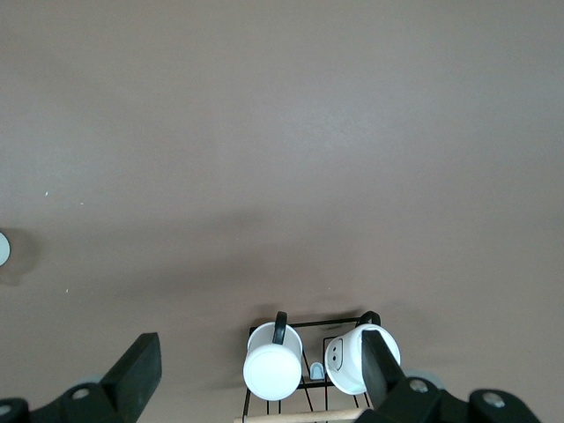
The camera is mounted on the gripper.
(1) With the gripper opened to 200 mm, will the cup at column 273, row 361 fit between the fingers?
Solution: Yes.
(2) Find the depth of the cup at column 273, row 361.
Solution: Approximately 501 mm.
